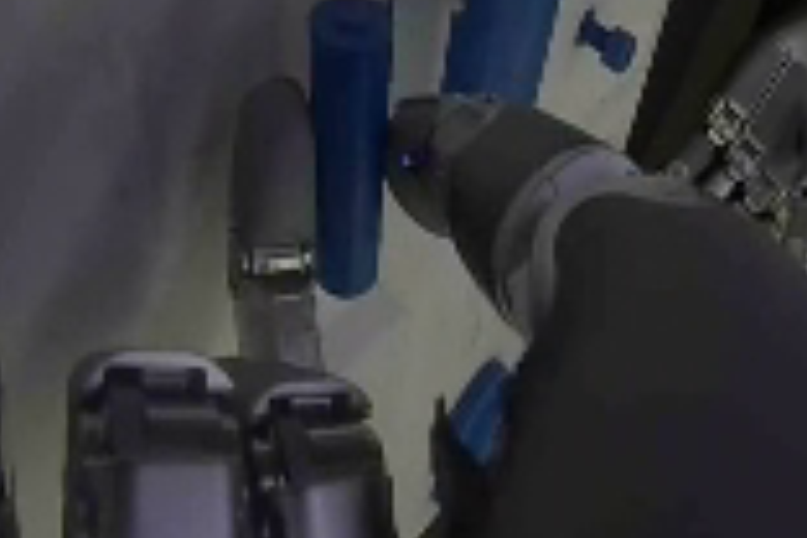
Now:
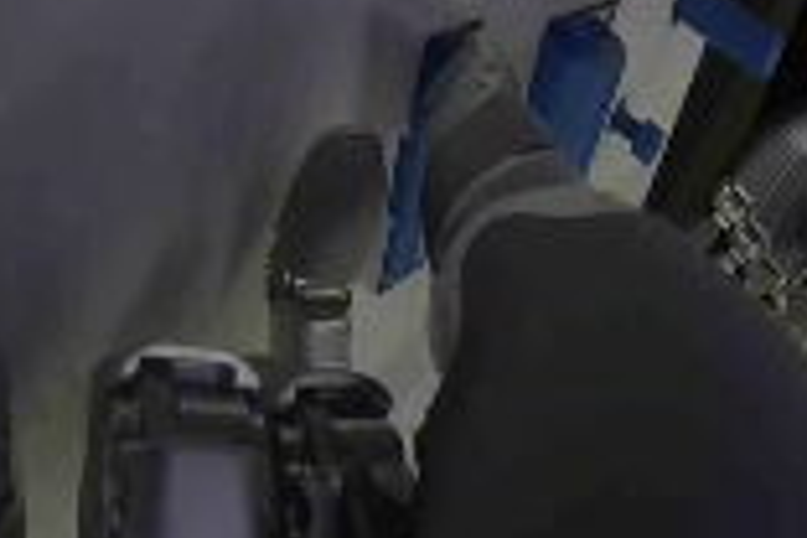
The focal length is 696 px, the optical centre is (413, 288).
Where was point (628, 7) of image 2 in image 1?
out of view
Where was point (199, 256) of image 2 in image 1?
[135, 217]
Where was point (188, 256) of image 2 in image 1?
[123, 218]
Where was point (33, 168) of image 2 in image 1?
out of view
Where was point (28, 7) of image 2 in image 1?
out of view
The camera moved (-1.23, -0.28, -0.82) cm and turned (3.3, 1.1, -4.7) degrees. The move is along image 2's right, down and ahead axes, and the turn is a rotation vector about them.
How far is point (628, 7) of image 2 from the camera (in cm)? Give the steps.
In image 1: out of view, so can't triangulate
Depth ~ 23.4 cm
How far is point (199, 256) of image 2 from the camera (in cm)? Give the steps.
In image 1: (135, 217)
Lens distortion: too large to triangulate
Depth ~ 13.5 cm
